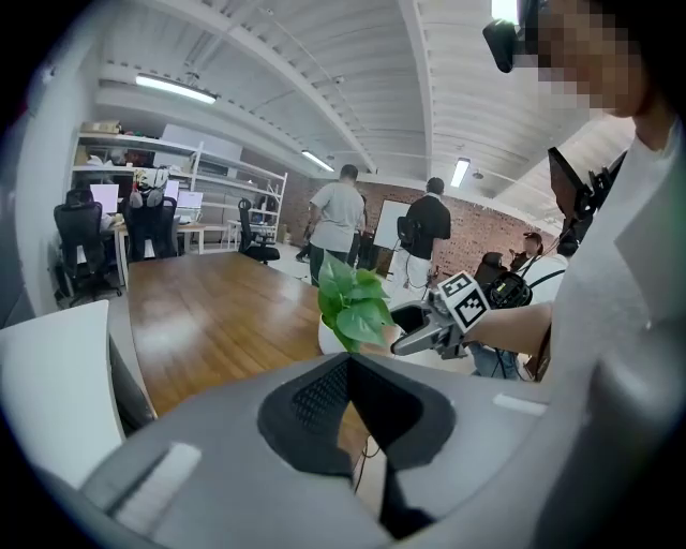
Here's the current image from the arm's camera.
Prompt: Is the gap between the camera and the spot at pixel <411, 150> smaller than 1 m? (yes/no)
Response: No.

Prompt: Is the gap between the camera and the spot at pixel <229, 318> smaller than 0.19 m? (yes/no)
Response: No.

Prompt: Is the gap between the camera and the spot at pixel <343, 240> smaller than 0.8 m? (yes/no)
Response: No.

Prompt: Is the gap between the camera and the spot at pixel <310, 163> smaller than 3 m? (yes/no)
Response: No.

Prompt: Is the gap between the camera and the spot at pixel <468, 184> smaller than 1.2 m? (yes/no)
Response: No.

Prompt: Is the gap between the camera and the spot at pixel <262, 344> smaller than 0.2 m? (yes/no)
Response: No.

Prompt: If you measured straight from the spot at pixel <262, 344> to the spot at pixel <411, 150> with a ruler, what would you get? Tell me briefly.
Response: It comes to 3.79 m.

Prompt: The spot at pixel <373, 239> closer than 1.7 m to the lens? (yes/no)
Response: No.

